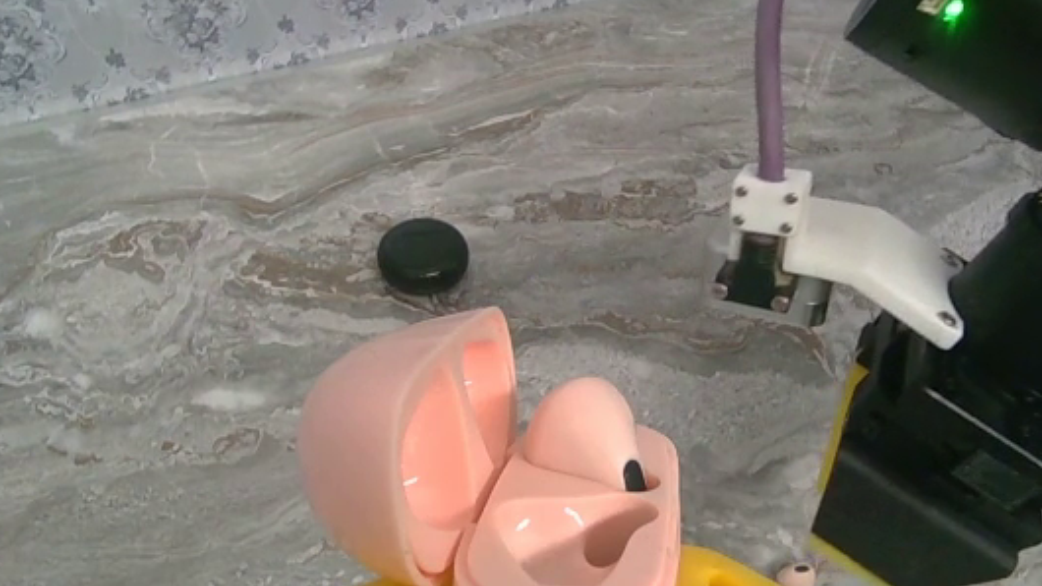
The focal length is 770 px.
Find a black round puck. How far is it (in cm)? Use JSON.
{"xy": [423, 252], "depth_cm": 41.2}
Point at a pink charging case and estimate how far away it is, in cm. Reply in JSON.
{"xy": [602, 541], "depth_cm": 7.4}
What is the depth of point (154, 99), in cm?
50.6
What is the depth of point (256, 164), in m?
0.476
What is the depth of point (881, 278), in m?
0.205
